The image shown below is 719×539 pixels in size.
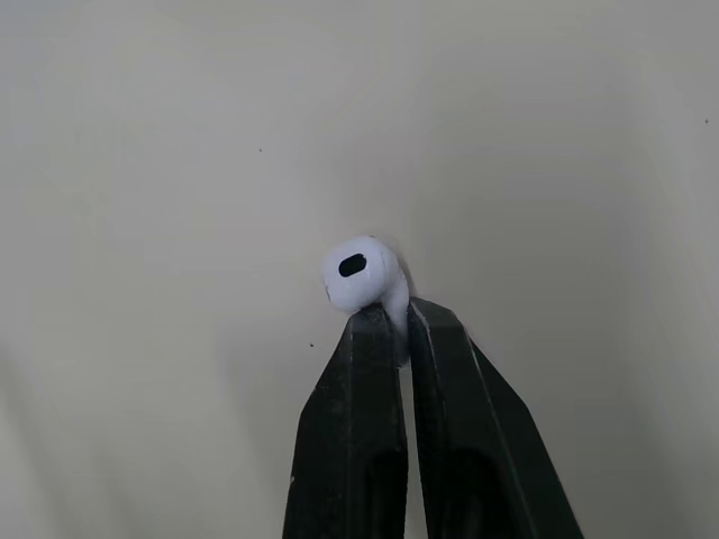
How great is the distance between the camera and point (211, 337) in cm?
11.0

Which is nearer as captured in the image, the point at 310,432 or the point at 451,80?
the point at 310,432

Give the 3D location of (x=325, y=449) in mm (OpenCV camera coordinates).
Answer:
(-5, 25, 62)

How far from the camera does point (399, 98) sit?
0.103 m

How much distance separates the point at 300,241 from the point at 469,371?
0.053 metres

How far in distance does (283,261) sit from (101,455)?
0.236ft

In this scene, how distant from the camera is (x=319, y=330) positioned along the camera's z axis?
0.106 m

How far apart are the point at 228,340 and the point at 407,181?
0.192 ft

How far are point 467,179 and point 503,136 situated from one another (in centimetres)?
1.3

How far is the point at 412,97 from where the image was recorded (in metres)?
0.103

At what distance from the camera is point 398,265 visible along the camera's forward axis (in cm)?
9.8

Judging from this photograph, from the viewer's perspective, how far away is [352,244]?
0.324ft

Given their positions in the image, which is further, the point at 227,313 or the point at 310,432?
the point at 227,313

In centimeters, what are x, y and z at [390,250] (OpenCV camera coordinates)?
(0.7, -0.5, 10.4)

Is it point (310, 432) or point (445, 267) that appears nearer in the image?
point (310, 432)

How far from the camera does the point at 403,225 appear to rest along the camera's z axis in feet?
0.339

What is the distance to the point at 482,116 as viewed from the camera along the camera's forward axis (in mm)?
102

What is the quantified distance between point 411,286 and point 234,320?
0.044m

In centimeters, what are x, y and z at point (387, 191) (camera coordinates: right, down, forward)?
(0.6, -1.9, 10.3)

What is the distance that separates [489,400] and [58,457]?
0.115 meters

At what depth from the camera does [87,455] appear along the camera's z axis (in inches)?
4.55
